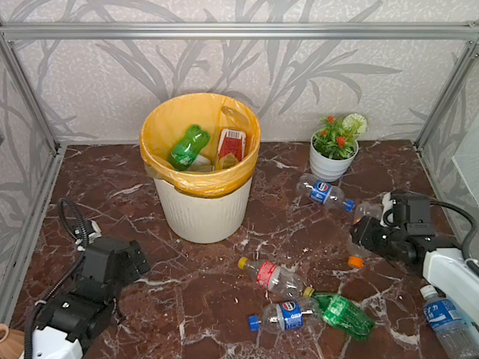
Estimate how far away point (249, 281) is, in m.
0.934
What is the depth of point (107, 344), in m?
0.846
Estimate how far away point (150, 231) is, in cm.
103.1
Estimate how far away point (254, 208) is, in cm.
107.6
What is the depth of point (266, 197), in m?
1.106
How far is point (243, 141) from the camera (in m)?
0.905
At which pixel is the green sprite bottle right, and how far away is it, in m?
(343, 313), 0.867 m
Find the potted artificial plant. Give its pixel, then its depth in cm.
(334, 147), 103.6 cm
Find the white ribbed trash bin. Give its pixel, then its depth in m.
(193, 219), 0.904 m
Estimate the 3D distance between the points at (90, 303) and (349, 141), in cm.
76.7
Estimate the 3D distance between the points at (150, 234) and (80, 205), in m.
0.224
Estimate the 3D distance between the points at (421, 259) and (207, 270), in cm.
49.7
